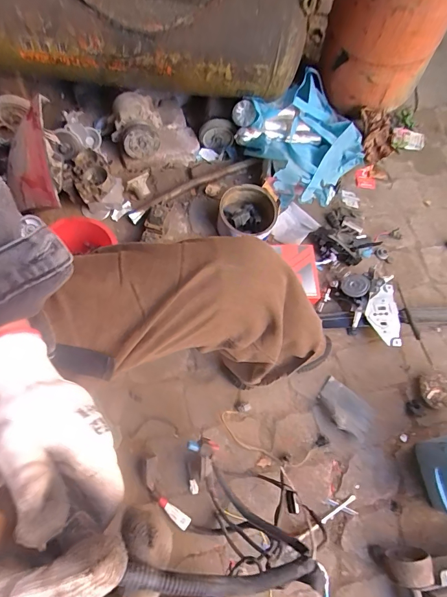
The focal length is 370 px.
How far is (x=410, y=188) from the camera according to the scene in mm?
1156

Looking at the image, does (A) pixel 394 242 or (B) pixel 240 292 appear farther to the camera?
(A) pixel 394 242

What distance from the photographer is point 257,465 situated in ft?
2.706

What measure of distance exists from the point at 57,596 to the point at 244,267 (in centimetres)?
34.1

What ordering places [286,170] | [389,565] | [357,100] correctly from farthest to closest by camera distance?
[357,100] > [286,170] > [389,565]

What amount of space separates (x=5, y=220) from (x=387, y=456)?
35.24 inches

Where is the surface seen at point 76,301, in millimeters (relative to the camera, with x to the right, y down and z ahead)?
(-173, 3, 430)

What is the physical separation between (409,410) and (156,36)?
3.435 feet

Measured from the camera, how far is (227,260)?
17.52 inches

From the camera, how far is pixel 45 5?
74.3 cm

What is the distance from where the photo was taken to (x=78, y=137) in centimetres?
94.9

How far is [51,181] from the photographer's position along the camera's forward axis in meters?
0.840

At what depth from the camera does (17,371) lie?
0.866 feet

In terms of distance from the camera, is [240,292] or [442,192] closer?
[240,292]

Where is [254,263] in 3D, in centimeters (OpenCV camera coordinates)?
(3.8, -4.3, 45.2)

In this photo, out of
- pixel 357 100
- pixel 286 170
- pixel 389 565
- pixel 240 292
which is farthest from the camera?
pixel 357 100

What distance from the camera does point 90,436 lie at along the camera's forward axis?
0.245 m

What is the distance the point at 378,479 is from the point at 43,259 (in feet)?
2.796

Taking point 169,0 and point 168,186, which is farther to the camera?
point 168,186

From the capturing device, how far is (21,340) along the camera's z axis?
273 millimetres

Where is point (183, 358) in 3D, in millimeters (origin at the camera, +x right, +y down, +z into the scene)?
(-100, 149, 906)

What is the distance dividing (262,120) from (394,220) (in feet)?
1.595

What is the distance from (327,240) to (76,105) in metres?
0.827
